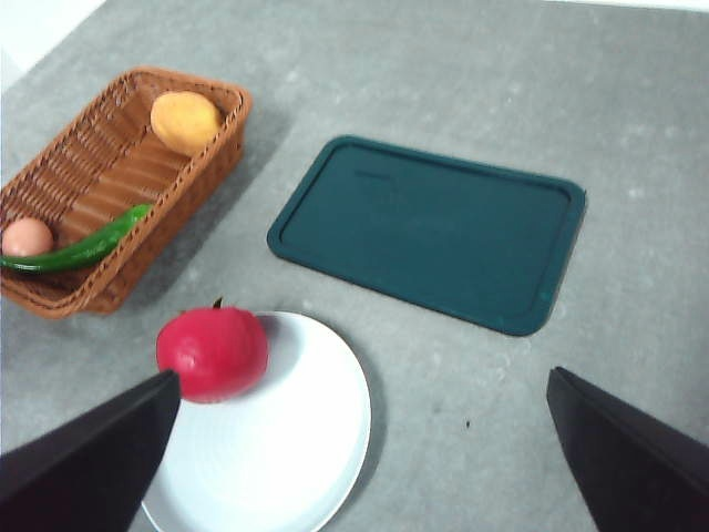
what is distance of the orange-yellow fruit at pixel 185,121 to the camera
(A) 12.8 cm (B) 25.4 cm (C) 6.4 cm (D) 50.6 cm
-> D
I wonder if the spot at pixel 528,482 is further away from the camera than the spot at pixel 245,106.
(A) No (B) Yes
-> A
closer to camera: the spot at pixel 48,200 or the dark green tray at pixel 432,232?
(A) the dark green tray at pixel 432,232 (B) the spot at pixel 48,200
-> A
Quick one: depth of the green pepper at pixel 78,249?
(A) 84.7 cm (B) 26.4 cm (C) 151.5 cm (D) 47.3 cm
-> D
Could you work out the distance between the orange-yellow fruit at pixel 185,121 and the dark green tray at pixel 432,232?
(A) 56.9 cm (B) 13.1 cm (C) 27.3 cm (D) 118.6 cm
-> C
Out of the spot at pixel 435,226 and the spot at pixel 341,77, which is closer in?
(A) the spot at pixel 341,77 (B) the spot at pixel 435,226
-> B
